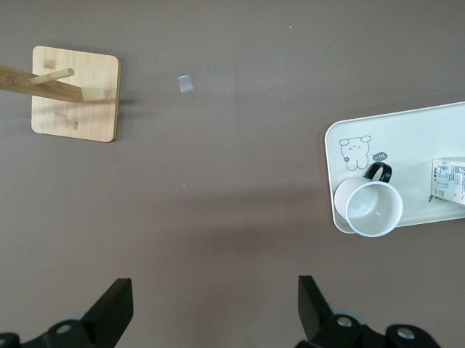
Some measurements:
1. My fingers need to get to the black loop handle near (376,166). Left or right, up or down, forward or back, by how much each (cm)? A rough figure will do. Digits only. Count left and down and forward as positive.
(-27, -5, 35)
